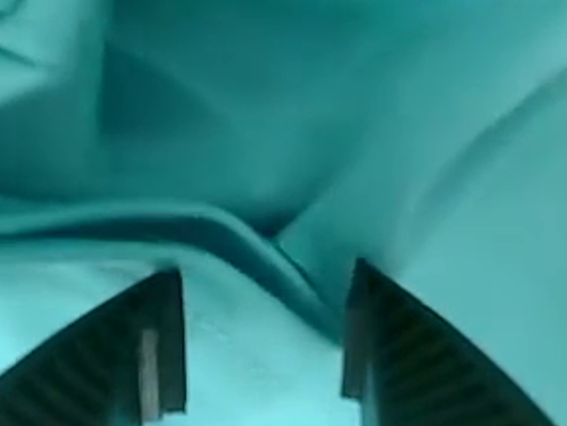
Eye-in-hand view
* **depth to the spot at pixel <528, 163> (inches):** 5.2
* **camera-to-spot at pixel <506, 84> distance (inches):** 4.9
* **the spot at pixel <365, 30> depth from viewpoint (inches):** 4.9
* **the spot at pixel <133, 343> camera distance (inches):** 4.6
